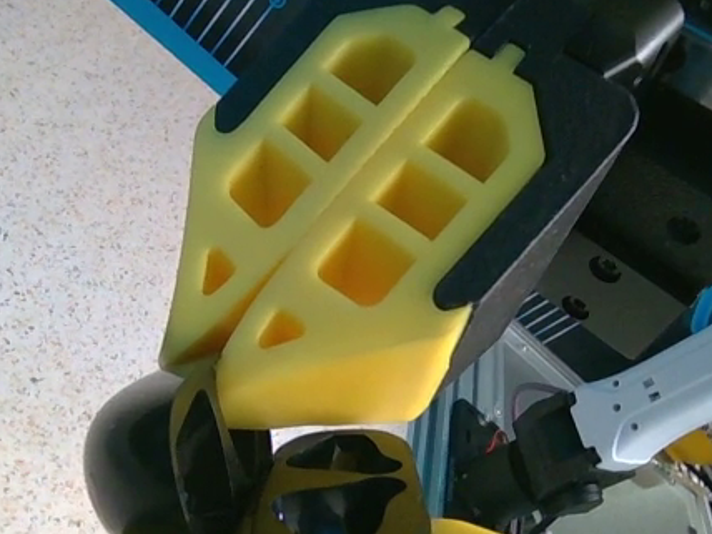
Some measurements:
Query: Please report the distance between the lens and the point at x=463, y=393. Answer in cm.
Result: 67.8 centimetres
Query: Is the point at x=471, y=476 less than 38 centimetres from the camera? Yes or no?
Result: No
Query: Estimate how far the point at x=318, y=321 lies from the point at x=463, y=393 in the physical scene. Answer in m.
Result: 0.617 metres
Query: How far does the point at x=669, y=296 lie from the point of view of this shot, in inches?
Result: 4.9 inches
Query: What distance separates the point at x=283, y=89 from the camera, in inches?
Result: 3.8 inches
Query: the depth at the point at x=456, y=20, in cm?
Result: 9.9 centimetres
